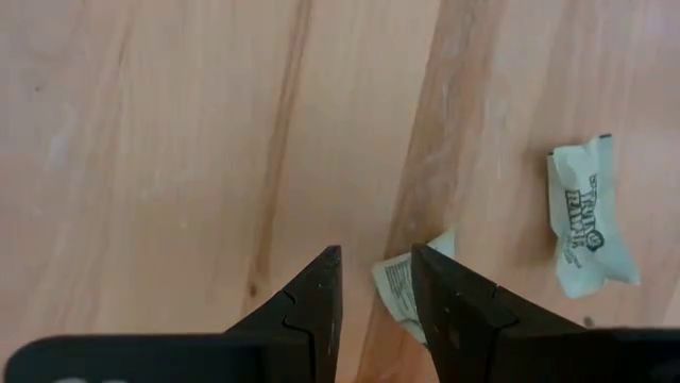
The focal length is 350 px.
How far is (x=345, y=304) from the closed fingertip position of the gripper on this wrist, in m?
0.024

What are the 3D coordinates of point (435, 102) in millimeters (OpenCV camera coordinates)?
(31, -31, 116)

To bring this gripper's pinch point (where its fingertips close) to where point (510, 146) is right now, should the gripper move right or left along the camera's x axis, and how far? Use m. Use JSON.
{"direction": "right", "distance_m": 0.051}

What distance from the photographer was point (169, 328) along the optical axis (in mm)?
111

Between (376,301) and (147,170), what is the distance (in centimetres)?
8.7

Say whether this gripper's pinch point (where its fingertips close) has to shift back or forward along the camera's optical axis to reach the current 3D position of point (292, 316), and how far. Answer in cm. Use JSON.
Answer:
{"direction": "back", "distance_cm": 4.7}

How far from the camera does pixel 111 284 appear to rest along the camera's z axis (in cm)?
10.6

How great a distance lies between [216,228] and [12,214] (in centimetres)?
5.6

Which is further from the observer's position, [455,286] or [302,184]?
[302,184]

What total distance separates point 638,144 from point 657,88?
2.2 cm

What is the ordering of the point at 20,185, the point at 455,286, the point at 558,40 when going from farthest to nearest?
the point at 558,40 > the point at 20,185 > the point at 455,286

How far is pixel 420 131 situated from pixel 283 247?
0.198 ft

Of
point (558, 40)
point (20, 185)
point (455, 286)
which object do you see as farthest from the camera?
point (558, 40)

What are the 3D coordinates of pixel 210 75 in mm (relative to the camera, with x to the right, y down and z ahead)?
(-39, -36, 102)

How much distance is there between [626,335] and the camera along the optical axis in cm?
3.5

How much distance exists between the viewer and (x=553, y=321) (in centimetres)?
6.0

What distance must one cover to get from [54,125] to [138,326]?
0.065 metres

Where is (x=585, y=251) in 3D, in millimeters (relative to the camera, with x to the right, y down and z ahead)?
(90, 21, 127)

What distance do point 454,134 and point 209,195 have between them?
3.30 inches

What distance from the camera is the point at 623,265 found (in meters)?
0.129

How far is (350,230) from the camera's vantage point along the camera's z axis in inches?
4.63

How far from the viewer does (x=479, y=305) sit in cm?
6.6

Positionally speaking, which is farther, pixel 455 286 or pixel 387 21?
pixel 387 21

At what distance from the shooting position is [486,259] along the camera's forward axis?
0.423 feet

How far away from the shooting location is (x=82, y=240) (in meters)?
0.102

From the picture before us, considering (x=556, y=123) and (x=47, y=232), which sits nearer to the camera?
(x=47, y=232)

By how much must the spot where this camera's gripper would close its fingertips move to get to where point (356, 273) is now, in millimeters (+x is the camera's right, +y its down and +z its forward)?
(-5, 8, 11)
